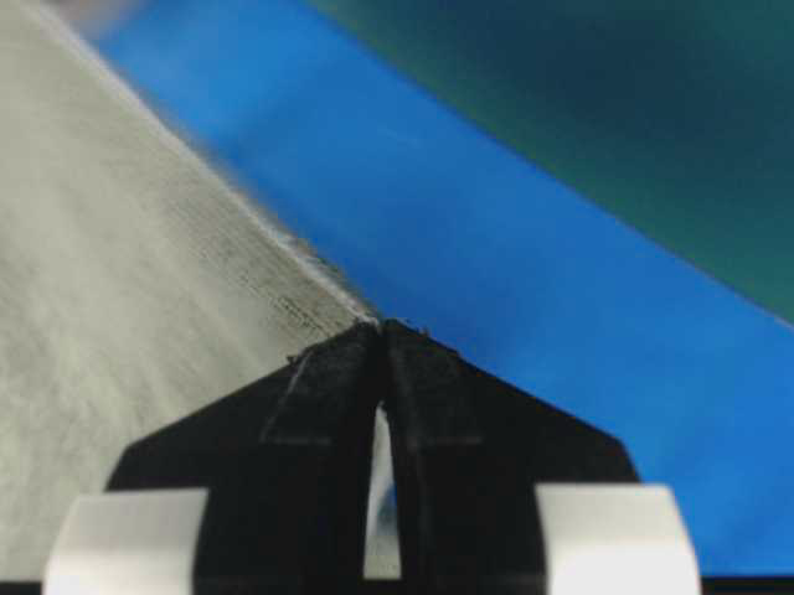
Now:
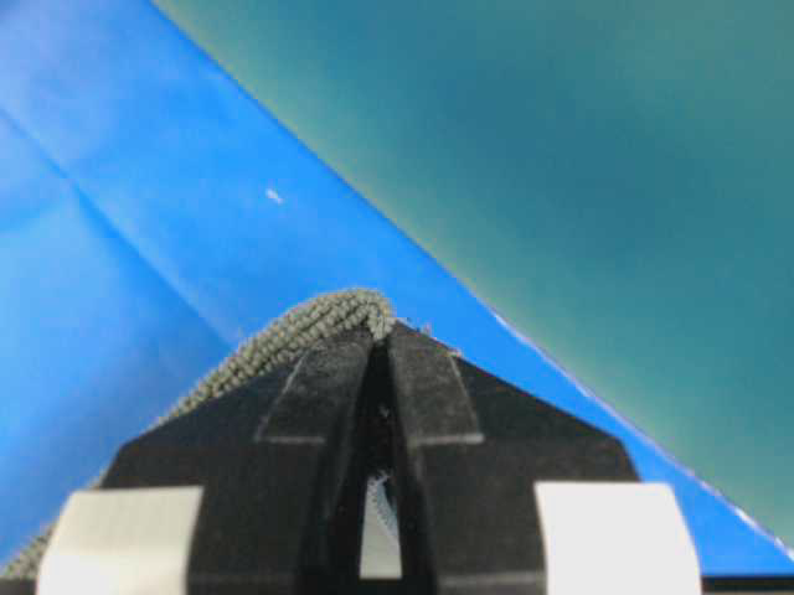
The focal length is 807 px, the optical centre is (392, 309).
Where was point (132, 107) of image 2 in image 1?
[214, 48]
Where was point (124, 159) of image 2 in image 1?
[215, 94]
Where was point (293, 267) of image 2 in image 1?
[365, 161]
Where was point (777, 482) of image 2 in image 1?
out of view
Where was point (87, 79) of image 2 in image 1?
[174, 31]
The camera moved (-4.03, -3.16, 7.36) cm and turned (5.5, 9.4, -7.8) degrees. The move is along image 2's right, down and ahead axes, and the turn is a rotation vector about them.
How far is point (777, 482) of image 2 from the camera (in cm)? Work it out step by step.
Match in image 1: out of view, so can't triangulate
Depth ≈ 38.3 cm
